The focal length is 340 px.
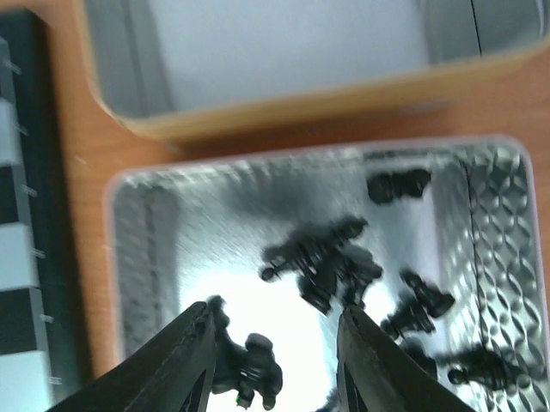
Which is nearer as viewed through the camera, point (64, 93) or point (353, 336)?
point (353, 336)

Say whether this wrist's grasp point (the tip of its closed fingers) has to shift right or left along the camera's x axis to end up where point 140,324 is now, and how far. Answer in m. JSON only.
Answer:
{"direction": "left", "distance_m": 0.064}

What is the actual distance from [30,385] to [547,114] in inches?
12.02

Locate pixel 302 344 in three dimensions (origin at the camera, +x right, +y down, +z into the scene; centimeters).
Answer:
(1.5, 7.5, 18.0)

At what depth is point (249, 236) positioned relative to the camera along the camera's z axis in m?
0.180

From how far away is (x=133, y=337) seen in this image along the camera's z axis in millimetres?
146

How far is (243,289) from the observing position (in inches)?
7.10

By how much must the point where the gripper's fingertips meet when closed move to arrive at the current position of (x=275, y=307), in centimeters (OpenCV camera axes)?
(-0.1, 2.3, 8.5)

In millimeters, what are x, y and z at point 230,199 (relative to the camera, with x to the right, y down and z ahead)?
(-23, -3, 181)

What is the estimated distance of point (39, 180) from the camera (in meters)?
0.169

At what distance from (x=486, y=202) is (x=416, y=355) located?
3.41 inches

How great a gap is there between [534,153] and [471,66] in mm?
89

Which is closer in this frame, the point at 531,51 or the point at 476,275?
the point at 531,51

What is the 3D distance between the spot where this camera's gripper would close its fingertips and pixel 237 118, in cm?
8.2

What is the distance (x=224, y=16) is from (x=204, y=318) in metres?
0.164

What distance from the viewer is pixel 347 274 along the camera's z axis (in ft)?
0.563

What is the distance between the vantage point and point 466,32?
17.7cm

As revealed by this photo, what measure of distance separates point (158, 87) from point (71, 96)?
0.162 ft

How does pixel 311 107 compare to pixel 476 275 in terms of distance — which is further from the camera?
pixel 476 275

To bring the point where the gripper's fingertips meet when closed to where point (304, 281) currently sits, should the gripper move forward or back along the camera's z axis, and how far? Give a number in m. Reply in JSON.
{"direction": "forward", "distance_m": 0.078}

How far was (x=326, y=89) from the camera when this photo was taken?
0.125 m

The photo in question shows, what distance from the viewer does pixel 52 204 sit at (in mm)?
170

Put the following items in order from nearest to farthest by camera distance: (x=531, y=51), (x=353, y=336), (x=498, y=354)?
1. (x=353, y=336)
2. (x=531, y=51)
3. (x=498, y=354)

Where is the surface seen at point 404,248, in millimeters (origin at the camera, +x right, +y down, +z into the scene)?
(69, 24, 179)

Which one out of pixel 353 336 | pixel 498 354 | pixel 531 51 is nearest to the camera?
pixel 353 336

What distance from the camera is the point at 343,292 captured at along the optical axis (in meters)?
0.177

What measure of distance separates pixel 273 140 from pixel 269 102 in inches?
2.23
